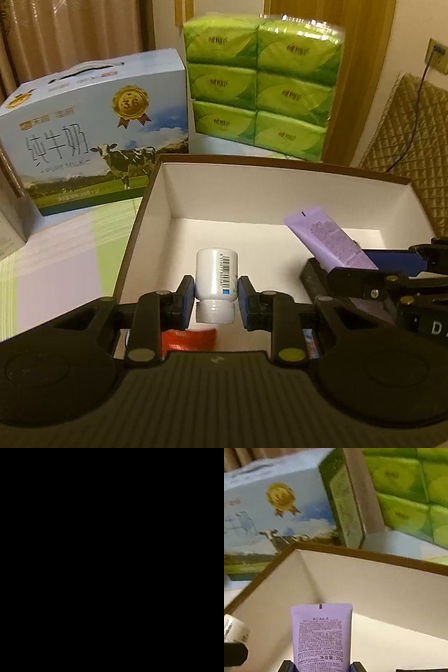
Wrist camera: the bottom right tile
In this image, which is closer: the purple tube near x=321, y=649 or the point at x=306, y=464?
The purple tube near x=321, y=649.

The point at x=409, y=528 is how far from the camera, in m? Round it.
0.50 m.

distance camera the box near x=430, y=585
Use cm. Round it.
Its depth is about 27 cm.

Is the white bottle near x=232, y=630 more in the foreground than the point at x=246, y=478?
Yes

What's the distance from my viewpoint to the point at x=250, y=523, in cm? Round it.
Roughly 44 cm.

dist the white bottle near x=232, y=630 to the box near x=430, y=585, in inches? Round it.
roughly 8 in

